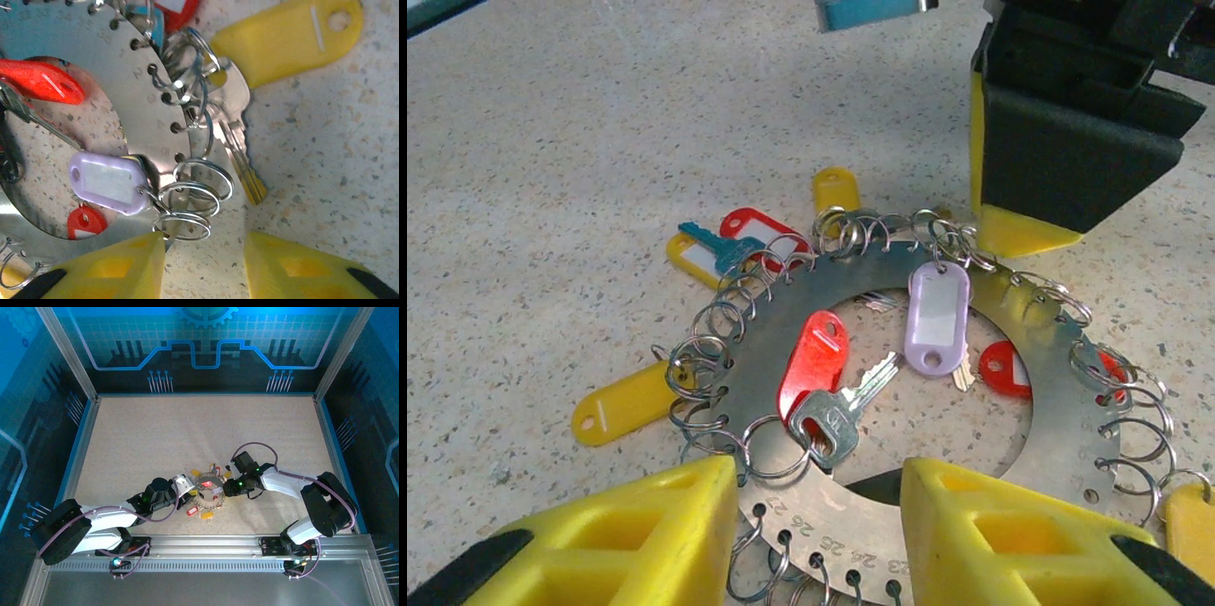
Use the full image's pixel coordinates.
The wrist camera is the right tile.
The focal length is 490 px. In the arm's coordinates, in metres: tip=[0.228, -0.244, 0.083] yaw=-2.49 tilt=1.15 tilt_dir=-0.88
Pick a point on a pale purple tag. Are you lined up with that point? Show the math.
Pale purple tag: at (937, 318)
Where the gripper would land if lowered vertically: (840, 559)
Offset right in the picture ≈ 0.040 m
Offset up in the picture ≈ 0.081 m
Picture right, in the arm's axes = (cos(yaw), sin(yaw)) = (cos(-2.49), sin(-2.49)) = (-0.795, -0.606)
Picture up, in the arm's axes = (-sin(yaw), cos(yaw)) = (0.606, -0.795)
Move = offset right * picture right + offset up * picture up = 0.040 * (-0.795, -0.606) + 0.081 * (0.606, -0.795) = (0.017, -0.089) m
Target = tip + move = (0.228, -0.244) + (0.017, -0.089) = (0.245, -0.333) m
Length of the move = sqrt(0.017^2 + (-0.089)^2) = 0.091 m
Lined up (within 0.02 m)? 0.091 >= 0.02, so no
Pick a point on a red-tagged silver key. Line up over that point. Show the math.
Red-tagged silver key: at (830, 423)
Where the gripper would land if lowered vertically: (840, 559)
Offset right in the picture ≈ -0.001 m
Offset up in the picture ≈ 0.041 m
Picture right, in the arm's axes = (cos(yaw), sin(yaw)) = (cos(-2.49), sin(-2.49)) = (-0.795, -0.606)
Picture up, in the arm's axes = (-sin(yaw), cos(yaw)) = (0.606, -0.795)
Move = offset right * picture right + offset up * picture up = -0.001 * (-0.795, -0.606) + 0.041 * (0.606, -0.795) = (0.026, -0.032) m
Target = tip + move = (0.228, -0.244) + (0.026, -0.032) = (0.254, -0.276) m
Length of the move = sqrt(0.026^2 + (-0.032)^2) = 0.041 m
Lined up to begin with (within 0.02 m)? 0.041 >= 0.02, so no
